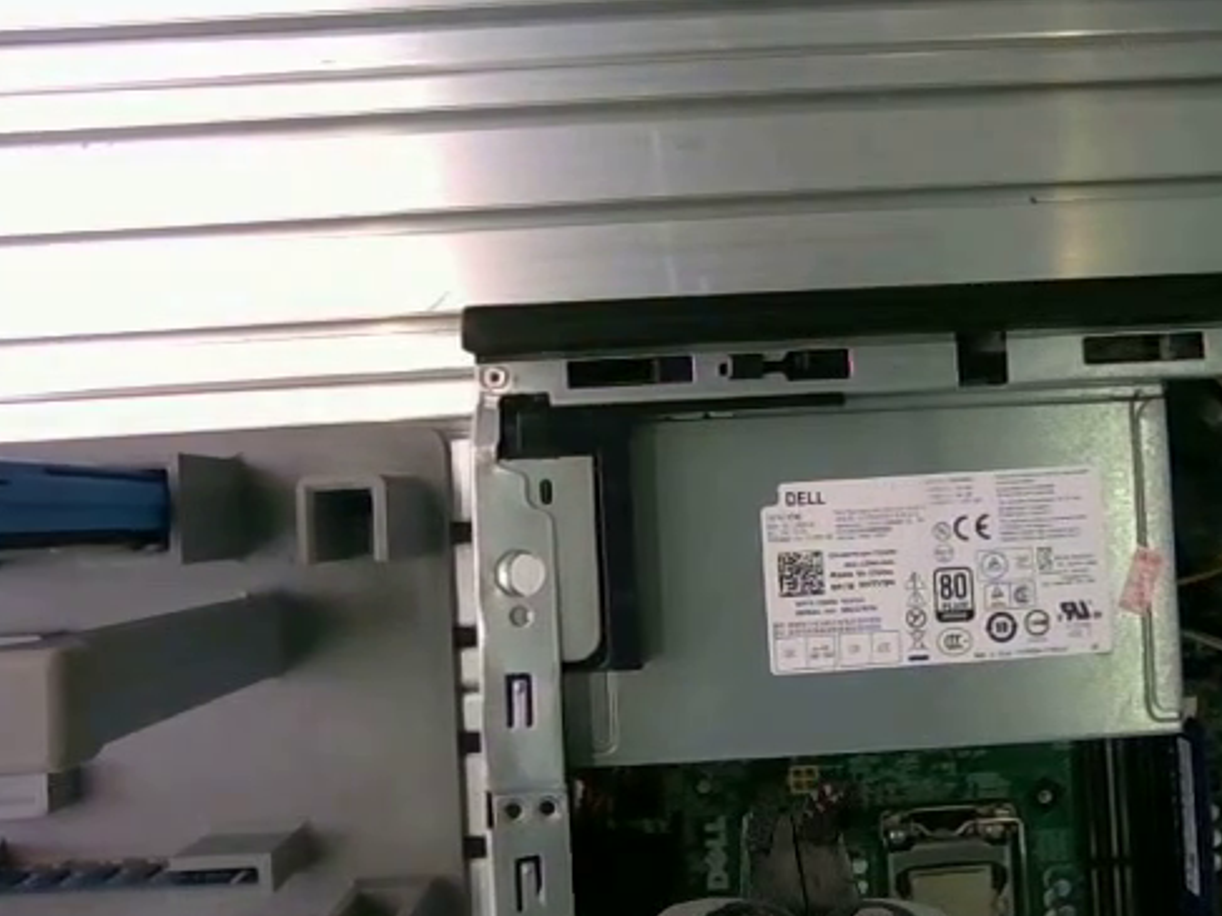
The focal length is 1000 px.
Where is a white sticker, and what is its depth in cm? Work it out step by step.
Pixel: (952, 565)
Opposite edges: (767, 580), (1105, 560)
Size in pixels = sqrt((1105 - 767)^2 + (580 - 560)^2) = 339 px
Physical size ≈ 7.6 cm
Depth = focal length * physical size / size in pixels = 1000 * 7.6 / 339 = 22.4 cm
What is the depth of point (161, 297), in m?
0.38
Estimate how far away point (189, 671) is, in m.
0.30
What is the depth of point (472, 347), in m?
0.21
